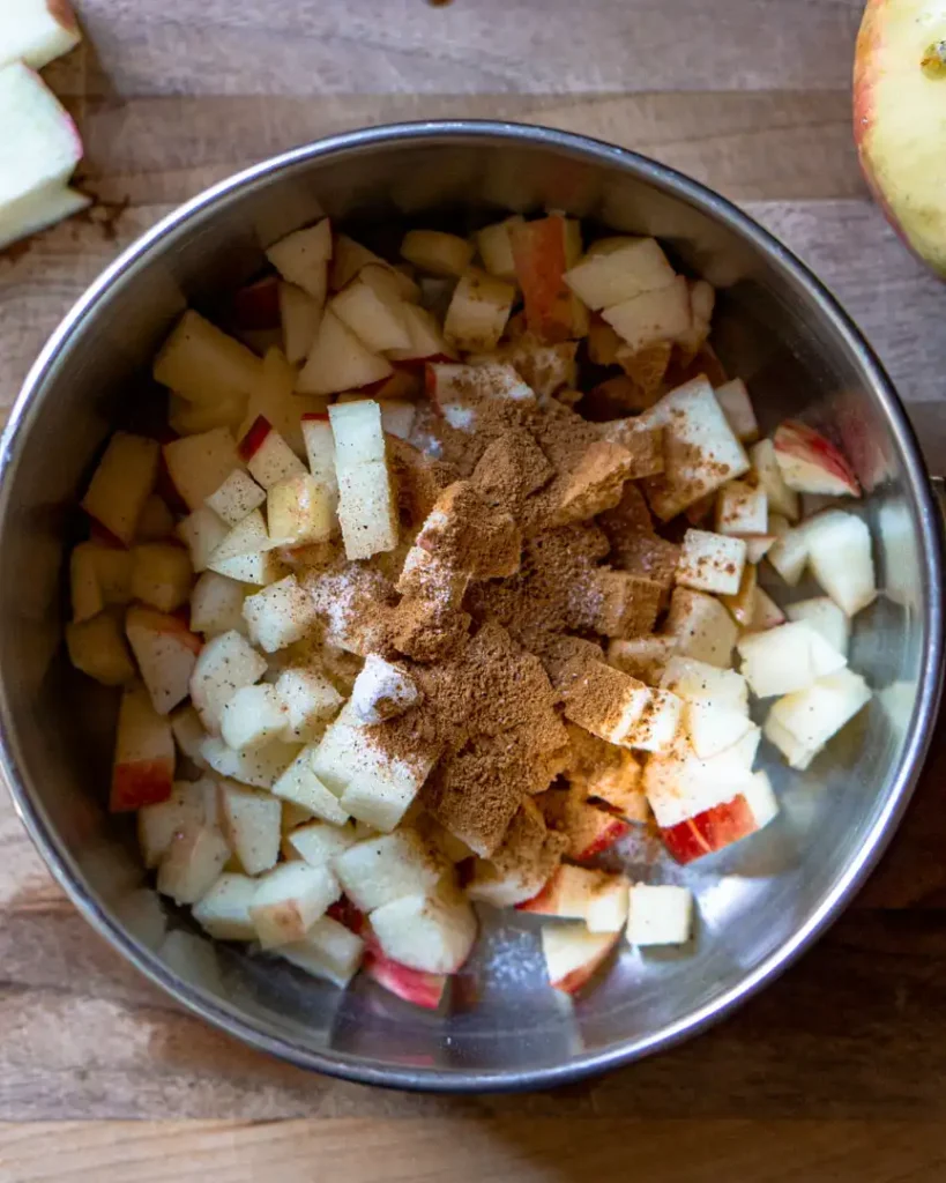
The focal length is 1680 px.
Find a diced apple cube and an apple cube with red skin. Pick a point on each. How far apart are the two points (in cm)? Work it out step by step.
Diced apple cube: at (121, 484), depth ≈ 38.5 cm
Apple cube with red skin: at (141, 753), depth ≈ 38.5 cm
Offset across the image ≈ 6.2 cm
Depth offset = 38.5 - 38.5 = 0.0 cm
Distance = √(offset across the image² + depth offset²) = √(6.2² + 0.0²) = 6.2 cm
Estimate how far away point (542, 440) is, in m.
0.38
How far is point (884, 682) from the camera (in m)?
0.38
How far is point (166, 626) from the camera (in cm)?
38.6
